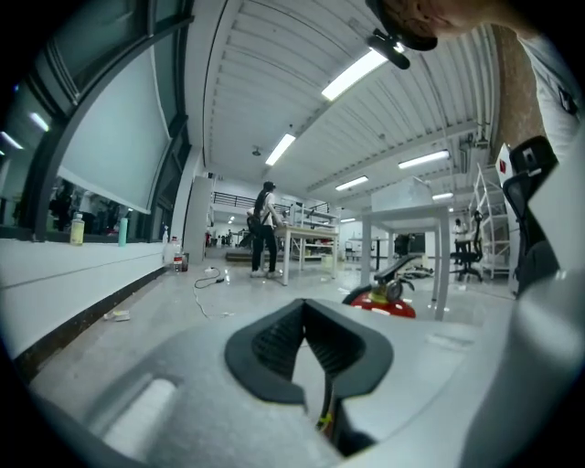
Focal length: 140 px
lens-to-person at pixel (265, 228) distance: 1.9 m
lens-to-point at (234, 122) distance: 2.1 m
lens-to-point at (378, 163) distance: 3.0 m
